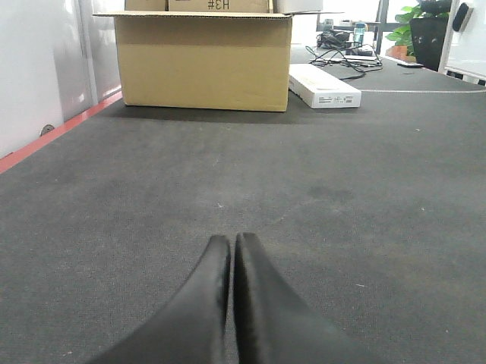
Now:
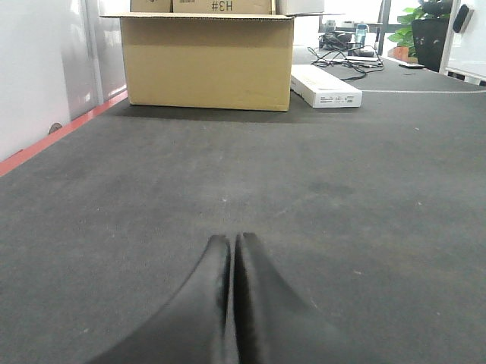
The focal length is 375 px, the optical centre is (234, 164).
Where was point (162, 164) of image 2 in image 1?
[157, 167]
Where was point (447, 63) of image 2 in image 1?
[446, 62]
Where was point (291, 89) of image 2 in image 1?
[290, 89]
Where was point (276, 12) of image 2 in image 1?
[274, 10]
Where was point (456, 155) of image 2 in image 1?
[459, 157]
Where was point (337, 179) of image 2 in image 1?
[337, 183]
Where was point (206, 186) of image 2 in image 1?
[202, 192]
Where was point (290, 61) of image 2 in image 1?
[288, 60]
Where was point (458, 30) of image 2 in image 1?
[457, 29]
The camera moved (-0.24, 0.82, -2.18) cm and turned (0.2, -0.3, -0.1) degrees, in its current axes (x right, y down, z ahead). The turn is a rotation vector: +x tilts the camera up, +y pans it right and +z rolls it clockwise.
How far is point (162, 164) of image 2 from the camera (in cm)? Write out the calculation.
Same point in image 1: (157, 167)
Lens distortion: small
Without the rotation = (157, 167) rotated by (-0.2, 0.3, 0.1) degrees = (159, 168)
Shift in y = 168 - 164 = 4 px, too small to triangulate
Depth ≈ 68.1 cm
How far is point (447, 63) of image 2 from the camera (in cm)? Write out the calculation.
Same point in image 1: (446, 62)
Lens distortion: small
Without the rotation = (446, 62) rotated by (-0.2, 0.3, 0.1) degrees = (449, 63)
Shift in x = 449 - 447 = 2 px, too small to triangulate
Depth ≈ 176.4 cm
